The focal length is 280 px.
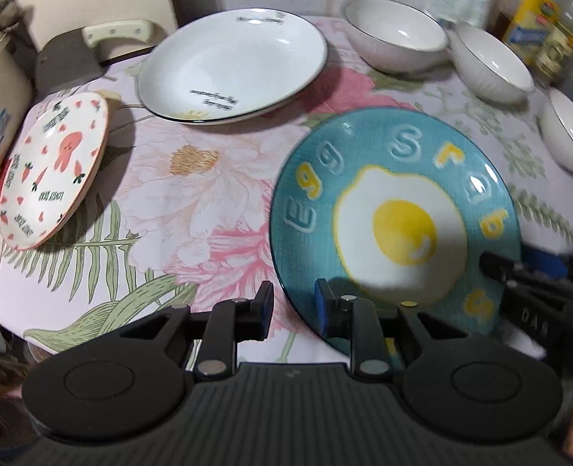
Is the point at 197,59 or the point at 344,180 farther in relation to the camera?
the point at 197,59

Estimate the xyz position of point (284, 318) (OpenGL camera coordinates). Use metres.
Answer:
(-0.002, -0.060, -0.188)

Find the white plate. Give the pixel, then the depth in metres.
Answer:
[233, 64], 0.265 metres

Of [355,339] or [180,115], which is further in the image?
[180,115]

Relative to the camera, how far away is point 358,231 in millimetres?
198

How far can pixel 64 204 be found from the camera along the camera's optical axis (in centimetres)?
22.1

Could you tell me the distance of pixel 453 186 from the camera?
0.204 meters

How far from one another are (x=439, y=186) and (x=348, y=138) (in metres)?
0.087

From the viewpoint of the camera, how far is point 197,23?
259 mm

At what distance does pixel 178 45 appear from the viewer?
258mm

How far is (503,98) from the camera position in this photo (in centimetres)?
21.1

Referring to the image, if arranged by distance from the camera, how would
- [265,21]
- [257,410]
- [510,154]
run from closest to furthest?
1. [257,410]
2. [510,154]
3. [265,21]

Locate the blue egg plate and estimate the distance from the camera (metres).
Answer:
(400, 224), 0.198 metres

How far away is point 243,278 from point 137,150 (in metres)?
0.168

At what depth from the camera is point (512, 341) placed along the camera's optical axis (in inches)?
6.61

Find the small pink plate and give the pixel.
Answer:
[55, 168]

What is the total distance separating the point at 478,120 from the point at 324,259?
241 millimetres

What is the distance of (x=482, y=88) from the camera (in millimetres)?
220

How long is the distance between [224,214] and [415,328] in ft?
0.558

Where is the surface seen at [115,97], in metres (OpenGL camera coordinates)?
(-0.215, 0.167, -0.266)
